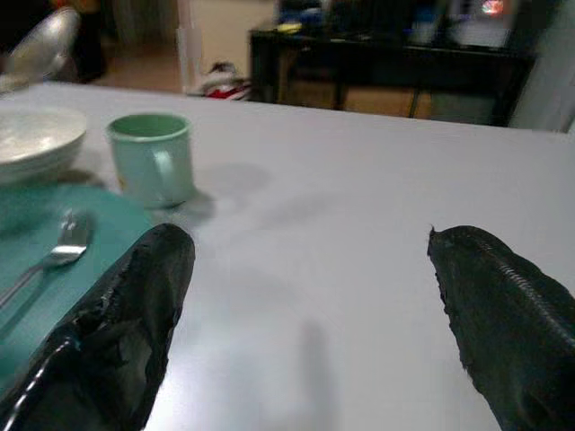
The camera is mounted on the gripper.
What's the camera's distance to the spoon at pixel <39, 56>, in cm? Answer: Approximately 20.2 cm.
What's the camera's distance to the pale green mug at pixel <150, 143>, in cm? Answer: Approximately 32.5 cm.
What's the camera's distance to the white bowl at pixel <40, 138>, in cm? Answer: Approximately 40.9 cm.
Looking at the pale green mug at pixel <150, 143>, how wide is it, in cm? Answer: 6.9 cm wide.
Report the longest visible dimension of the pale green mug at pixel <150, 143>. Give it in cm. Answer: Best guess, 10.0 cm.
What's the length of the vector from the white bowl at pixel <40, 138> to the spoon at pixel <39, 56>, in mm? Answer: About 249 mm apart.
